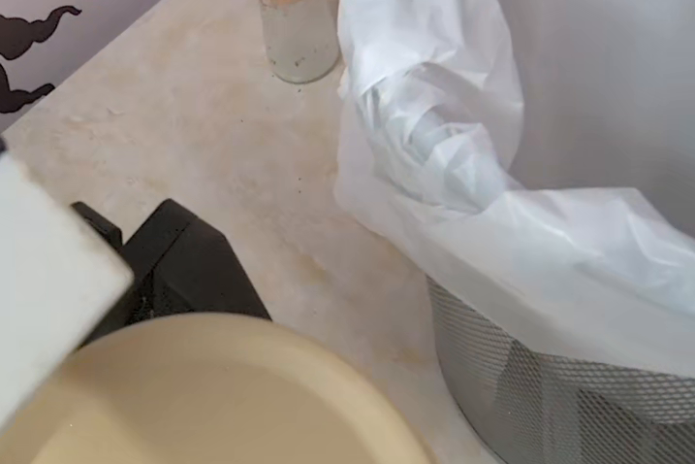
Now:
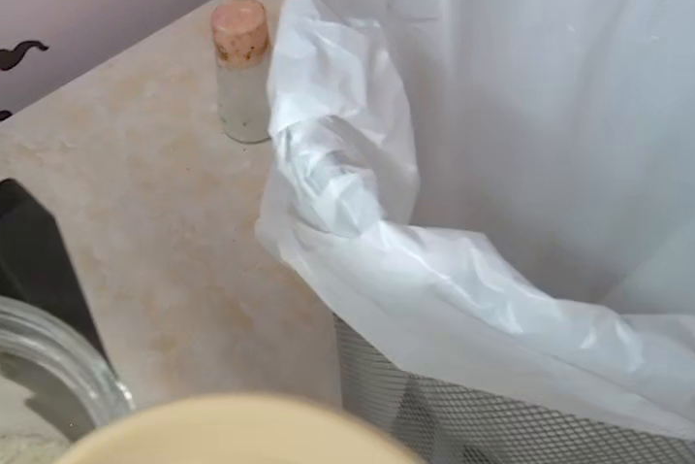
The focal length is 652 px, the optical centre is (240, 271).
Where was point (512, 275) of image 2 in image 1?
[686, 243]
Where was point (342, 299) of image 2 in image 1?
[455, 276]
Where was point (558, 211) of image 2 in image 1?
[675, 119]
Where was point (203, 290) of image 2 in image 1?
[273, 249]
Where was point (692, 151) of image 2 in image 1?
out of view
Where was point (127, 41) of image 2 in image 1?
out of view
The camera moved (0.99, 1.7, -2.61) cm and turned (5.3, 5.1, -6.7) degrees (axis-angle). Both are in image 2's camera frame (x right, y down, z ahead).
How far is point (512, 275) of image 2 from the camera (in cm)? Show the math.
Same point in image 1: (686, 243)
Lens distortion: small
With the camera's turn undone = (686, 243) rotated by (-5.3, -5.1, 6.7) degrees = (604, 350)
Parallax in x = 604 − 512 = 92 px
Pixels from centre = 604 − 240 = 364 px
Depth = (focal length × move right − pixels from centre × move ahead) ÷ parallax = (652 × 0.99 − 364 × (-2.61)) ÷ 92 = (645.48 − (-950.04)) ÷ 92 = 1595.52 ÷ 92 = 17.3 cm
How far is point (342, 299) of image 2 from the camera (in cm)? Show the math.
Same point in image 1: (455, 276)
Lens distortion: small
With the camera's turn undone = (455, 276) rotated by (-5.3, -5.1, 6.7) degrees = (388, 357)
Parallax in y = 357 − 299 = 58 px
Pixels from centre = 357 − 271 = 86 px
Depth = (focal length × move down − pixels from centre × move ahead) ÷ parallax = (652 × 1.7 − 86 × (-2.61)) ÷ 58 = (1108.4 − (-224.46)) ÷ 58 = 1332.86 ÷ 58 = 23.0 cm
